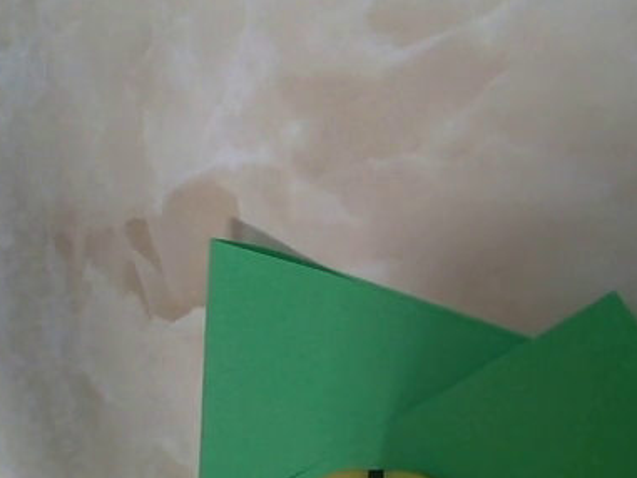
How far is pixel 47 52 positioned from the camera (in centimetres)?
16.5

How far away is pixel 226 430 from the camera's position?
0.393 feet

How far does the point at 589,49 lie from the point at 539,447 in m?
0.045

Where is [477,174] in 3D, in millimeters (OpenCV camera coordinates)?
(20, -8, 80)

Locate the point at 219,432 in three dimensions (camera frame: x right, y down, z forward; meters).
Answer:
(-0.018, 0.035, 0.122)

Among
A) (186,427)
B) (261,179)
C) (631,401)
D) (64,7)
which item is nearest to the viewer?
(631,401)

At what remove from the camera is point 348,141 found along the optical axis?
9.5 centimetres

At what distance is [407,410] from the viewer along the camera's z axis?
0.089m

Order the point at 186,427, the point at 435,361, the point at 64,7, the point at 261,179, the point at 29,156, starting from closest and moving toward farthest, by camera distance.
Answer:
the point at 435,361 < the point at 261,179 < the point at 186,427 < the point at 64,7 < the point at 29,156

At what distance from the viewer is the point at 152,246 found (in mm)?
136

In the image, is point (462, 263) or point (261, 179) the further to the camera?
point (261, 179)

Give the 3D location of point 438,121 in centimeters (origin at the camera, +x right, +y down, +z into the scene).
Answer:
(1.5, -1.5, 8.4)

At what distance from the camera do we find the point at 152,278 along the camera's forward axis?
137 millimetres

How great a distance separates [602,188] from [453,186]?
0.064ft

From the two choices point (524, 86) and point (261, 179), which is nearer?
point (524, 86)

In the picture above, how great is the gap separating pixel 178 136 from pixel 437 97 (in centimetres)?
6.0

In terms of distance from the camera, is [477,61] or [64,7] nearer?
[477,61]

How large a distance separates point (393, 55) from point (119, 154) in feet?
0.249

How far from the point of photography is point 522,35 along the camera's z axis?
7.5 centimetres

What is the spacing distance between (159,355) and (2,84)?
0.097 meters

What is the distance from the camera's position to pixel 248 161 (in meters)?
0.112

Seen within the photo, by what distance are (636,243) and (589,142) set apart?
12mm

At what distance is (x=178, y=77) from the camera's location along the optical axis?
126 millimetres
